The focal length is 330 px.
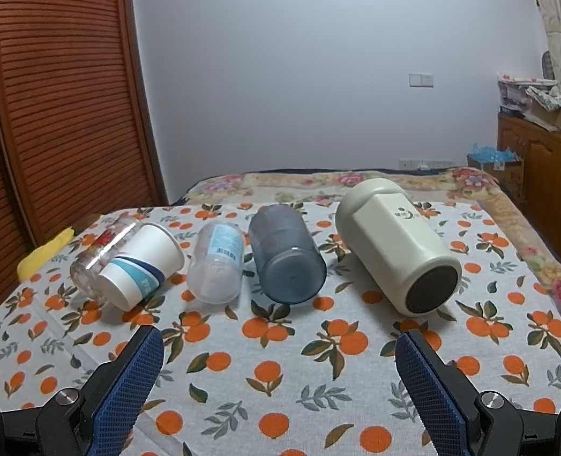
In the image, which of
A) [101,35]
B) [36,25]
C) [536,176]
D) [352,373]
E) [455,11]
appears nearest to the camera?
[352,373]

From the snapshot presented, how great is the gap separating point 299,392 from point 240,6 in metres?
2.374

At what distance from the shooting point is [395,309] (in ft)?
0.956

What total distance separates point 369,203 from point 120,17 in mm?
1419

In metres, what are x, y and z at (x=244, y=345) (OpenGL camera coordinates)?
(-0.031, -0.102, -0.272)

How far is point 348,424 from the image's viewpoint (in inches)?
7.58

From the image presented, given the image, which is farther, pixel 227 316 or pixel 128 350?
pixel 227 316

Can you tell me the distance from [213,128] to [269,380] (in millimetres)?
2341

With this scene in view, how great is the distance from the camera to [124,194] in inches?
48.49

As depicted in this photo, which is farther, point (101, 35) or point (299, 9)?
point (299, 9)

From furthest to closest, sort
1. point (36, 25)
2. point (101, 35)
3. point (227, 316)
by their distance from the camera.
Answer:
point (101, 35)
point (36, 25)
point (227, 316)

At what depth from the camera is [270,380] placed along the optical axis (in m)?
0.235

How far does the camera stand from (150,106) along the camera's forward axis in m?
2.327

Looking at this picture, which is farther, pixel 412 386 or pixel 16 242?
pixel 16 242

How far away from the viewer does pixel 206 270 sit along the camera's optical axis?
30.9 centimetres

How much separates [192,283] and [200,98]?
2.247m

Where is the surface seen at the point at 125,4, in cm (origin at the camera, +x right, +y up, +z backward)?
(-69.4, 101.5, -111.1)

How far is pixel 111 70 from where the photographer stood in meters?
1.108

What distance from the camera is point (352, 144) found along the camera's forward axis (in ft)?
7.382

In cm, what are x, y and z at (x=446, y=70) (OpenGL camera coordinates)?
(113.7, 108.9, -187.3)

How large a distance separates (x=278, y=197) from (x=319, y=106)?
1.132m

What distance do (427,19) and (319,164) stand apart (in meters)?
1.341

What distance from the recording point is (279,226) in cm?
33.4
